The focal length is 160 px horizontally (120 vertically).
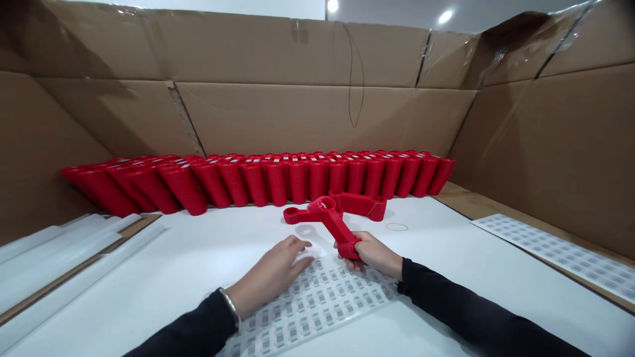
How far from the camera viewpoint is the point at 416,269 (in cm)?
22.5

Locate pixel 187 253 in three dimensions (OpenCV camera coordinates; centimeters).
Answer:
(-28.1, 21.1, 33.0)

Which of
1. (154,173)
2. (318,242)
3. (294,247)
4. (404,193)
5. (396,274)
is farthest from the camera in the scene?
(404,193)

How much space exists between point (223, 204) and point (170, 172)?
174mm

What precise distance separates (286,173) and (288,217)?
0.164m

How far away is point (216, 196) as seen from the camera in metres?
0.471

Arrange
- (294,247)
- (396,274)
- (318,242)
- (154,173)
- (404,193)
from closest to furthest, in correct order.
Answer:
(396,274) < (294,247) < (318,242) < (154,173) < (404,193)

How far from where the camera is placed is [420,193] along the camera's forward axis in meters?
0.556

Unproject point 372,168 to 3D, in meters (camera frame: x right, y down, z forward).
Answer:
(0.150, -0.034, 0.489)

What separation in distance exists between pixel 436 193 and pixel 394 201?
0.164 metres

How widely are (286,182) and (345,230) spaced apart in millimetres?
269

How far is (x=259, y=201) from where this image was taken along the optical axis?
498mm

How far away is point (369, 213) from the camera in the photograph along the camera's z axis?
424 mm

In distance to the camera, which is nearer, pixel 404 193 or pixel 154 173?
pixel 154 173

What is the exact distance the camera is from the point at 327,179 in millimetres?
492

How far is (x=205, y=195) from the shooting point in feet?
1.575

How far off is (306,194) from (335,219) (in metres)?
0.225

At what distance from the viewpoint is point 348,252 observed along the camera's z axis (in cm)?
26.5

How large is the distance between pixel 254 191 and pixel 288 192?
0.099 metres

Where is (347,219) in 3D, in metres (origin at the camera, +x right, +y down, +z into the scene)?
(0.065, 0.155, 0.438)

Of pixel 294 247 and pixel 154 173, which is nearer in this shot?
pixel 294 247

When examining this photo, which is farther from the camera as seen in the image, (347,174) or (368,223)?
(347,174)

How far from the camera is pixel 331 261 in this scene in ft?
0.984
